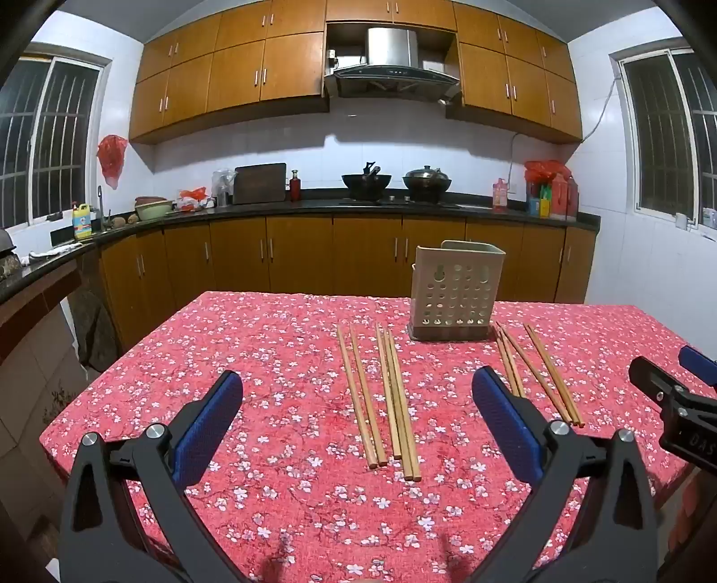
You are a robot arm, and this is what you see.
* **distant one of pixel (x=218, y=187), pixel (x=403, y=524):** Pixel (x=218, y=187).
* **pixel (x=244, y=282) distance to camera:** 1.6 meters.
* **pixel (x=448, y=465) vs pixel (x=355, y=134) nearer:** Pixel (x=448, y=465).
* **depth to pixel (x=409, y=114):** 1.8 meters.
* **pixel (x=540, y=289) depth value:** 1.6 meters.
* **d(pixel (x=244, y=282), pixel (x=540, y=289)):** 2.0 meters.
* **pixel (x=409, y=114) ↔ pixel (x=403, y=524) distance:** 2.2 meters.
* **dist pixel (x=355, y=134) to pixel (x=218, y=187):** 1.1 meters.
